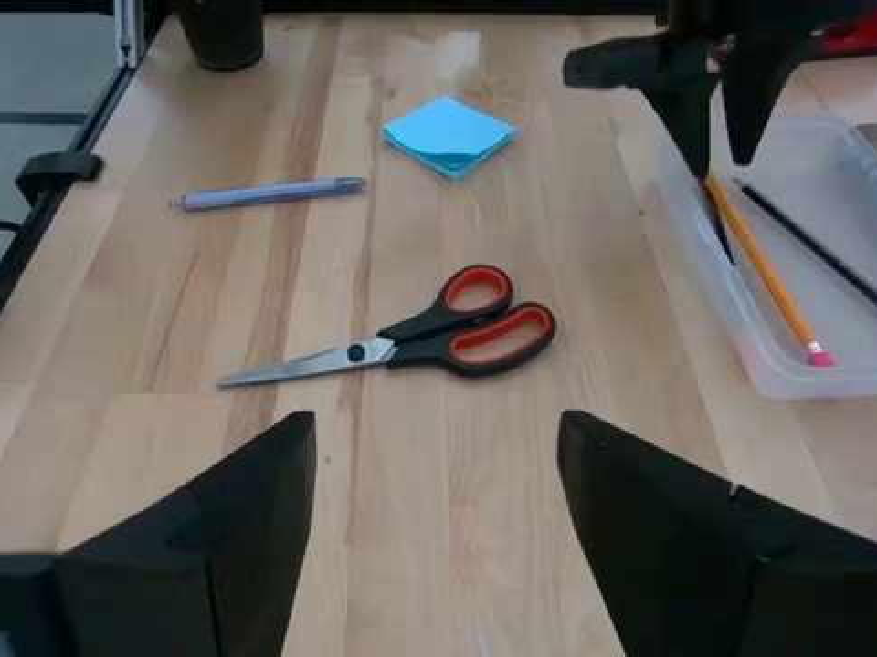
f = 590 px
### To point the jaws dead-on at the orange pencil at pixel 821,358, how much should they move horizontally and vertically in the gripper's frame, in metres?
It's 0.233 m to the right and 0.072 m down.

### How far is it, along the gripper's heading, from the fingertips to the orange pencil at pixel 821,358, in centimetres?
Approximately 20.3 cm.

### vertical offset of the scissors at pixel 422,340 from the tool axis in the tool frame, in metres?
The TCP, moving up or down in the gripper's frame to center on the scissors at pixel 422,340, needs to go 0.070 m down.

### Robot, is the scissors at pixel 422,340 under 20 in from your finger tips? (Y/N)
Y.

